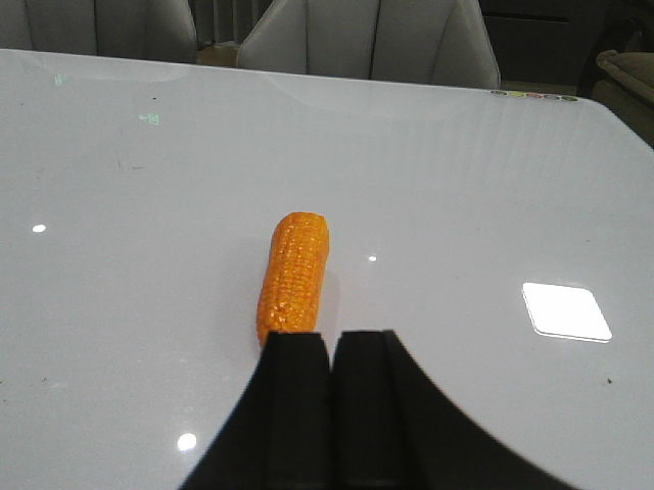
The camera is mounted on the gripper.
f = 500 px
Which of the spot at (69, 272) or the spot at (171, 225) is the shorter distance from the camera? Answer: the spot at (69, 272)
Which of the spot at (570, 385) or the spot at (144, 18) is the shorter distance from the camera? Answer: the spot at (570, 385)
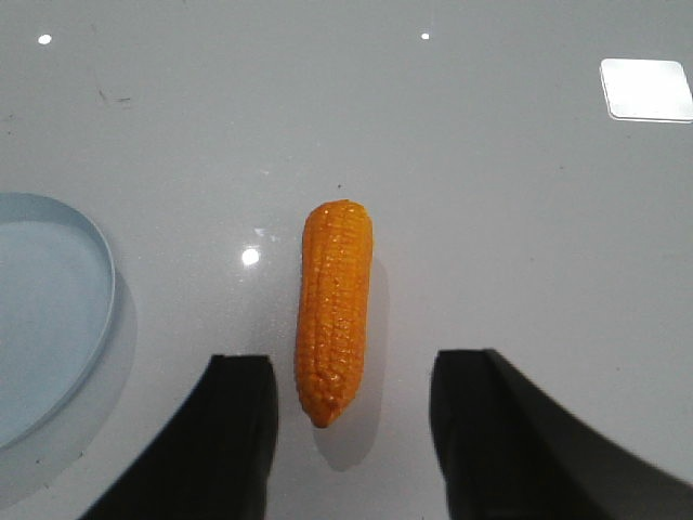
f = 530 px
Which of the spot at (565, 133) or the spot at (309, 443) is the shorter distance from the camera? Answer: the spot at (309, 443)
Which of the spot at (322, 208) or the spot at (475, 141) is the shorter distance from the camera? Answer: the spot at (322, 208)
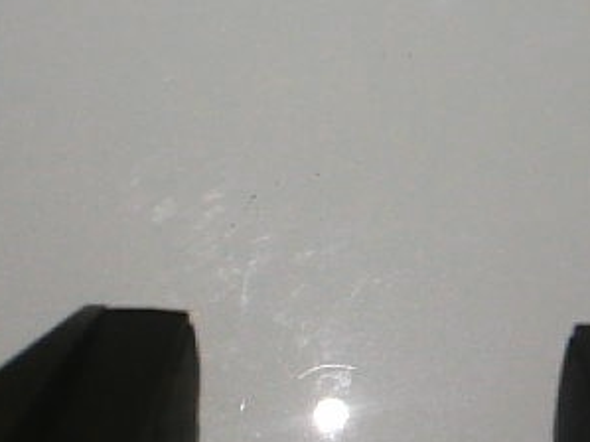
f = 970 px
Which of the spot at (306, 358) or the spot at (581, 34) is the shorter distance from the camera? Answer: the spot at (306, 358)
